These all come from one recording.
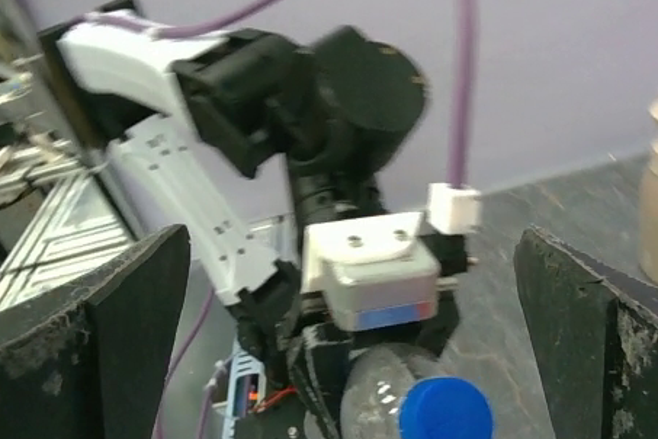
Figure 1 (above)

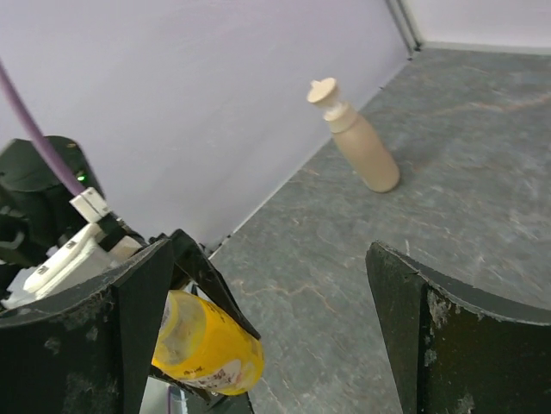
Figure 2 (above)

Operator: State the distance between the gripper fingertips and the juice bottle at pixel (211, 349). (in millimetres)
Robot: 118 millimetres.
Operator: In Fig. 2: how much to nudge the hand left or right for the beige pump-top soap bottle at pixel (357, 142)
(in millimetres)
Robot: Right 132 millimetres.
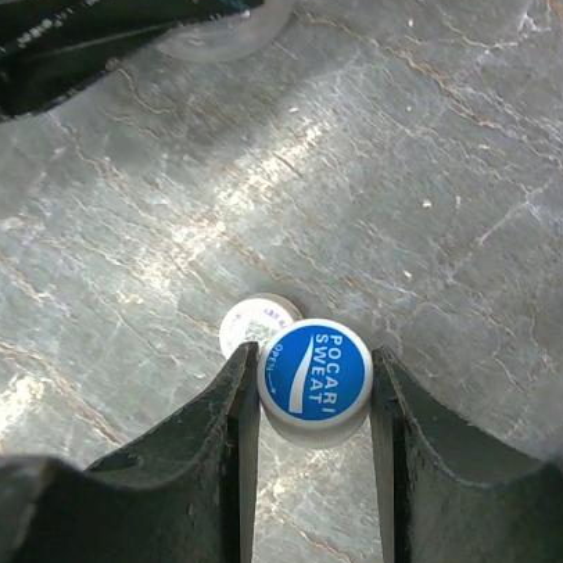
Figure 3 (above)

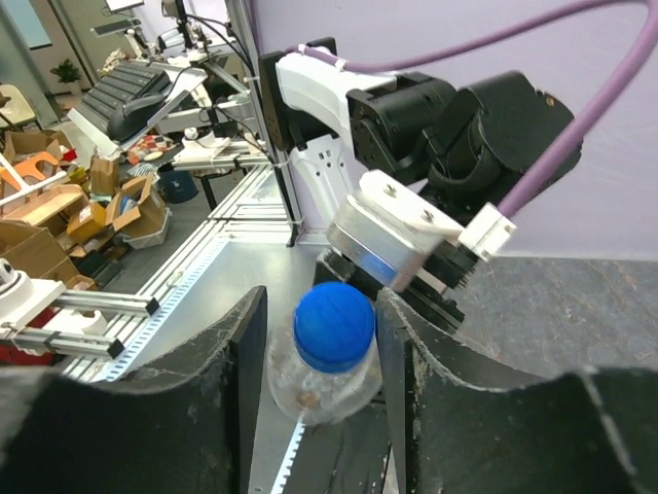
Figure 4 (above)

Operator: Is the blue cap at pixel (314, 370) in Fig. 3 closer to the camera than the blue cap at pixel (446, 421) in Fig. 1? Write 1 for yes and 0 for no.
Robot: 1
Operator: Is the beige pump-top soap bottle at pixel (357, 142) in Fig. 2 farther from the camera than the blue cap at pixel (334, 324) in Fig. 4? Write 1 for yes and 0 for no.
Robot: 1
